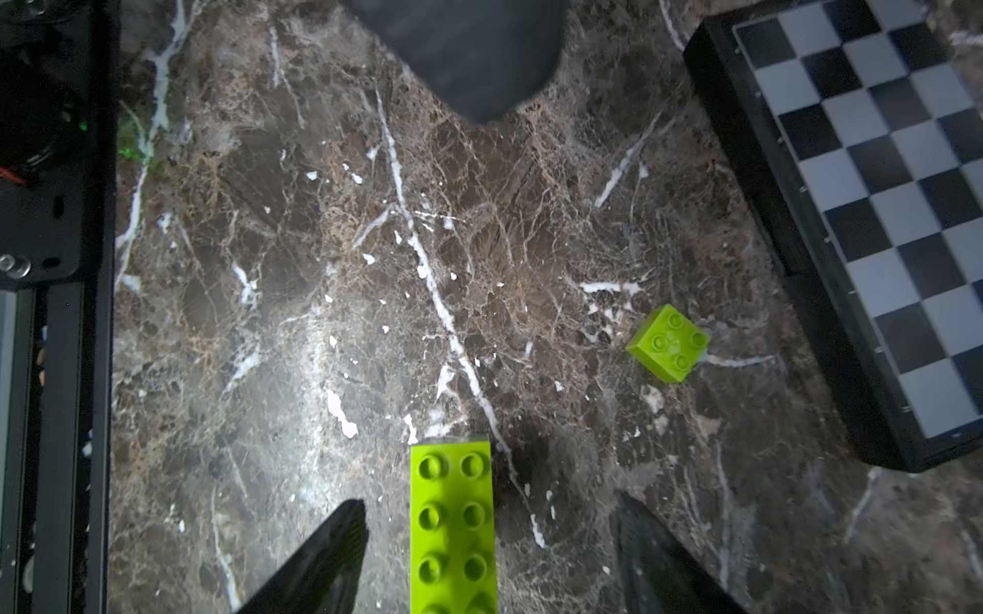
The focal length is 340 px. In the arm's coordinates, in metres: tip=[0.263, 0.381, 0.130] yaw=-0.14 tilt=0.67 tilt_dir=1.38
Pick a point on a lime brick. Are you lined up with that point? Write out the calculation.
Lime brick: at (452, 510)
Where the gripper would land if lowered vertically: (485, 480)
Gap right in the picture ≈ -0.013 m
Gap up in the picture ≈ -0.010 m
Picture right, in the arm's axes = (cos(yaw), sin(yaw)) = (cos(-0.14), sin(-0.14)) = (0.990, -0.140)
Picture up, in the arm's axes = (-sin(yaw), cos(yaw)) = (0.140, 0.990)
Move = gap right × picture right + gap up × picture up = -0.013 × (0.990, -0.140) + (-0.010) × (0.140, 0.990) = (-0.014, -0.008) m
New position = tip + move = (0.263, 0.381) + (-0.014, -0.008) = (0.249, 0.373) m
Distance to move = √((-0.014)² + (-0.008)²) = 0.016 m
Lined up (within 0.02 m)? 0.016 < 0.02, so yes
